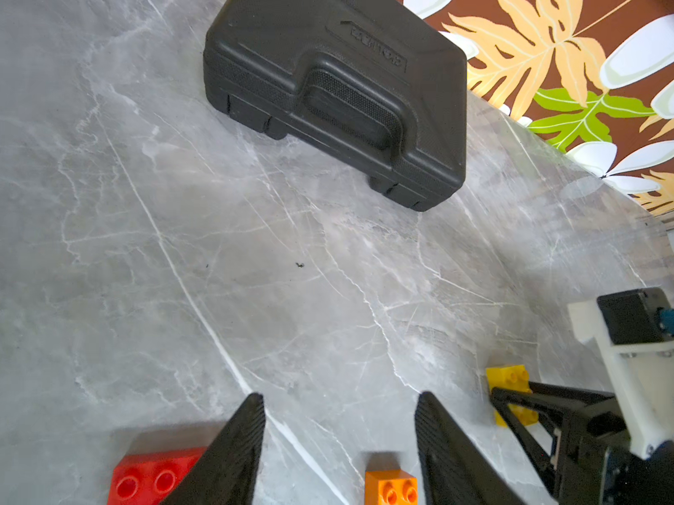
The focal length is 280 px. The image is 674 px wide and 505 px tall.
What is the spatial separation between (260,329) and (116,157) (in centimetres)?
15.2

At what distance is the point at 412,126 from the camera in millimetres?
243

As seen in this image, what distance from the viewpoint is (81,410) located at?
15.7cm

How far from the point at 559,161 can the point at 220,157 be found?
548mm

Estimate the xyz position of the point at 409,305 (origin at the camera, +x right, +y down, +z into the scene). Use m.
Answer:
(0.068, 0.047, 0.267)

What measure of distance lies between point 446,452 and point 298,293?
16.6 centimetres

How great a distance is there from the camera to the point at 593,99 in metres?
0.446

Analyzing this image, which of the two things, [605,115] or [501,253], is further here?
[605,115]

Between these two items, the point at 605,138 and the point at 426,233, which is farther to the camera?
the point at 605,138

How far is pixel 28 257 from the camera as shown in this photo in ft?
0.545

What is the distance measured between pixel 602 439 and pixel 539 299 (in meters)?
0.204

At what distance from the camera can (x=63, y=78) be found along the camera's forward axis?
201mm

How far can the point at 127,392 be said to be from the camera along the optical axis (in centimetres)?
16.7

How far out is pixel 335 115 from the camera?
9.78 inches

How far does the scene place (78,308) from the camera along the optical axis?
169 millimetres

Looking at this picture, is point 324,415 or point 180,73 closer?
point 324,415

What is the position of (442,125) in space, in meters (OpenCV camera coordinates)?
(0.098, -0.110, 0.260)
